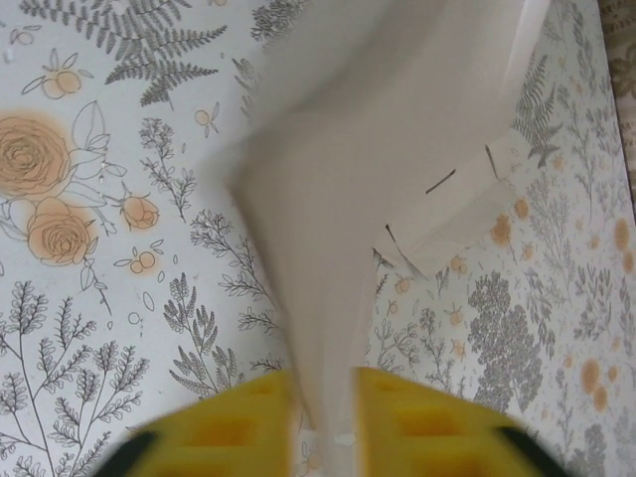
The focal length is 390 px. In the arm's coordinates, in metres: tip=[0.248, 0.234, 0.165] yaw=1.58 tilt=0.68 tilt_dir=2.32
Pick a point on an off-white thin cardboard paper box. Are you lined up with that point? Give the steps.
Off-white thin cardboard paper box: at (415, 103)
Spot straight below the gripper: (187, 302)
Gap right in the image ≈ 0.174 m
Gap up in the image ≈ 0.140 m
Image right, in the arm's axes = (cos(yaw), sin(yaw)) = (cos(1.58), sin(1.58)) = (-0.009, 1.000)
Image up, in the arm's axes = (-sin(yaw), cos(yaw)) = (-1.000, -0.009)
Move = gap right * image right + gap up * image up = 0.174 * (-0.009, 1.000) + 0.140 * (-1.000, -0.009) = (-0.142, 0.173) m
New position = tip + move = (0.248, 0.234) + (-0.142, 0.173) = (0.106, 0.407) m
Length of the move = sqrt((-0.142)^2 + 0.173^2) = 0.224 m
Lined up (within 0.02 m)? 0.224 >= 0.02, so no
